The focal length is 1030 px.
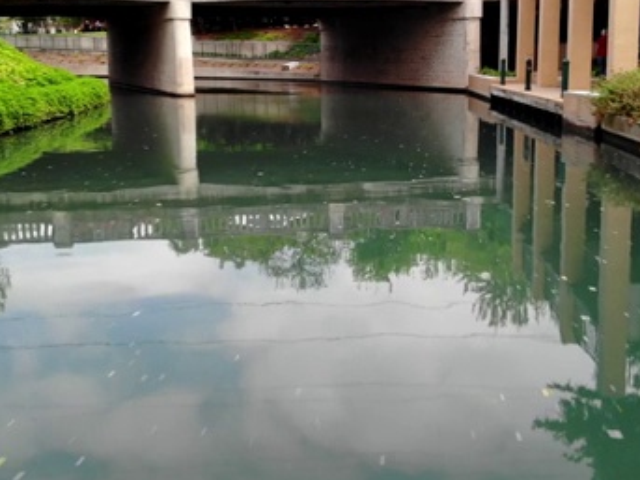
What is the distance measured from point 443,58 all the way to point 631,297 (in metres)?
28.5

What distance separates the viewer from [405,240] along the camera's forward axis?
956 cm

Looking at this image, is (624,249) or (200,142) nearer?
(624,249)

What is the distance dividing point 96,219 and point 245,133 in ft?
35.0

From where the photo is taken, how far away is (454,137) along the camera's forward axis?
19441 millimetres

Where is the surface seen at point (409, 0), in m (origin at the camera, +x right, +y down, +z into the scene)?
(2.76, -7.36, 31.58)

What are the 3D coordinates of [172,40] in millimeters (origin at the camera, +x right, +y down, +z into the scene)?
(-4338, -5885, 30448)

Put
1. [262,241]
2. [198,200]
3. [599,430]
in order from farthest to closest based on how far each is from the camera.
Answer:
[198,200] > [262,241] > [599,430]

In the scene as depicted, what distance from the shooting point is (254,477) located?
418 cm

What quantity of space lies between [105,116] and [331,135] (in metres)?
6.97

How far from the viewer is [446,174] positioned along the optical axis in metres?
14.1

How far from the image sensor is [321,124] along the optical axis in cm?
2325

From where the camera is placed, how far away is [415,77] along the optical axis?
37.0 metres

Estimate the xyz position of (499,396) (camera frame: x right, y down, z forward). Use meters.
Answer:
(0.89, 0.78, 5.13)

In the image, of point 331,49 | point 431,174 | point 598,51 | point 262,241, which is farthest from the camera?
point 331,49

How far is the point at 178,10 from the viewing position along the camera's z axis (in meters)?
29.5

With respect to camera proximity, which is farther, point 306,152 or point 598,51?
point 598,51

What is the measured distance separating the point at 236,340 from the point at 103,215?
5102 mm

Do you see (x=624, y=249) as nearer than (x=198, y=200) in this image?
Yes

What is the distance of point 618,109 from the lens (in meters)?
16.2

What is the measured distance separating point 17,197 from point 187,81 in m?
19.6

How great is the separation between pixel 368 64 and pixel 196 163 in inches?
1038

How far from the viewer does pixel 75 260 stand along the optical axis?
863 centimetres
